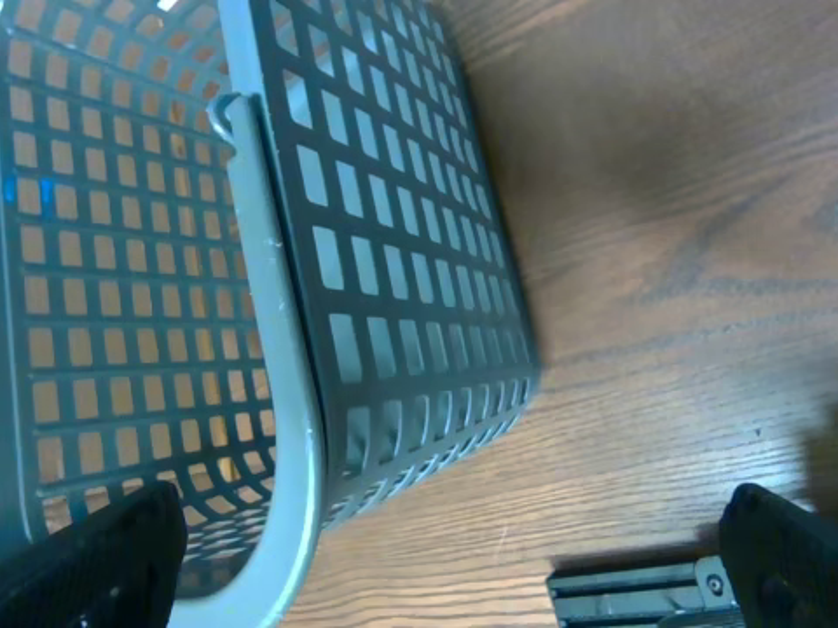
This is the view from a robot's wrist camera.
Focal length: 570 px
lateral correction for the basket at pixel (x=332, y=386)	left
jaw tips to the basket forward along the tool axis	76 millimeters
